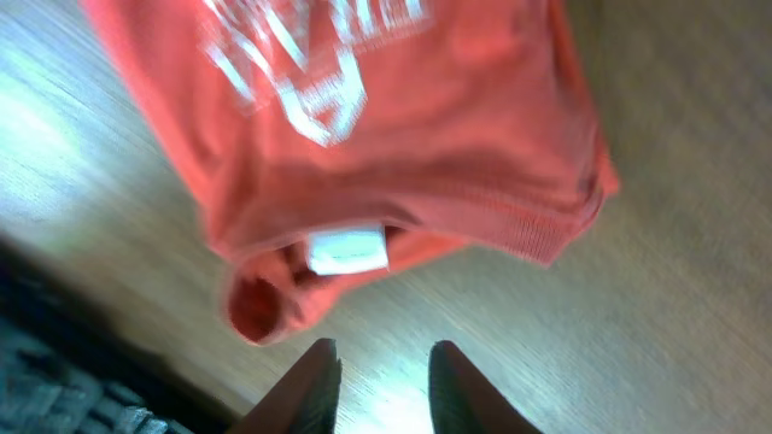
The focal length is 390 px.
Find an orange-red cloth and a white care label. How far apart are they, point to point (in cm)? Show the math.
Orange-red cloth: pixel (346, 113), depth: about 16.0 cm
White care label: pixel (346, 251), depth: about 16.6 cm
Difference in the image plane: about 5.7 cm
Depth difference = 16.6 - 16.0 = 0.6 cm
Distance = sqrt(difference in the image plane^2 + depth difference^2) = sqrt(5.7^2 + 0.6^2) = 5.7 cm
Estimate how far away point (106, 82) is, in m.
0.21
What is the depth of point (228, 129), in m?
0.17
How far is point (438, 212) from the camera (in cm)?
15.2
